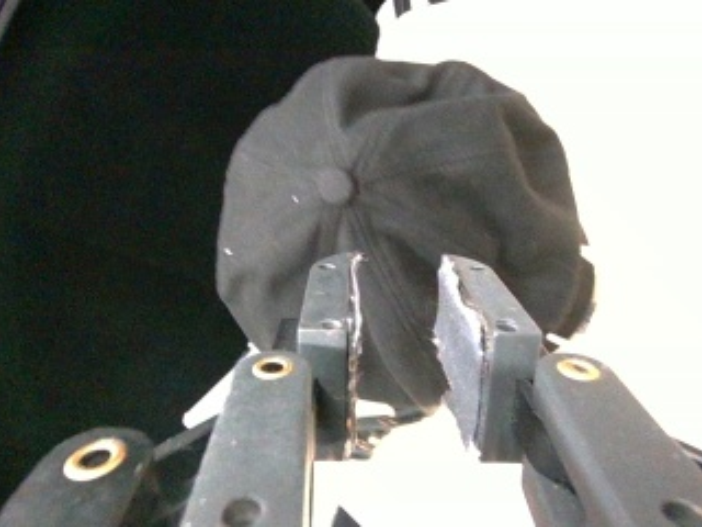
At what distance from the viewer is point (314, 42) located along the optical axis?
1.222 metres

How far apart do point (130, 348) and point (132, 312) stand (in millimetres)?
92

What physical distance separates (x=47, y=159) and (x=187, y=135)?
29.2cm

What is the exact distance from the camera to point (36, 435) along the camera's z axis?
1.114m

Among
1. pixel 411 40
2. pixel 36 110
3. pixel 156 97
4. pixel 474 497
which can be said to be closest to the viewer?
pixel 474 497

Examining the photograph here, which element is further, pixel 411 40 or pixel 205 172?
pixel 205 172

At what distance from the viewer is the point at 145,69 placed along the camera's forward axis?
1.040 meters

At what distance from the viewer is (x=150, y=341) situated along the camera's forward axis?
1.195 metres

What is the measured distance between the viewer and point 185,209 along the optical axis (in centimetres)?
115.8

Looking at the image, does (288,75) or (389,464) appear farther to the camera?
(288,75)

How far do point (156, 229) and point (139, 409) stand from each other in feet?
1.550

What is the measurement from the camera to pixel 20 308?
1.028 meters

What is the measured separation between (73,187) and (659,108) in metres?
1.060

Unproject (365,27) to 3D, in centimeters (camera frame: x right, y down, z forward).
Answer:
(3.9, -63.2, 127.1)

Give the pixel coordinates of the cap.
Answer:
(406,209)

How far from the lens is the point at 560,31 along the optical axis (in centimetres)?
47.6

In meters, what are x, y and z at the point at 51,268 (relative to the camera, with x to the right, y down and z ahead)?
(-0.653, 0.012, 1.040)

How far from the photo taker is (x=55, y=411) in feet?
3.679
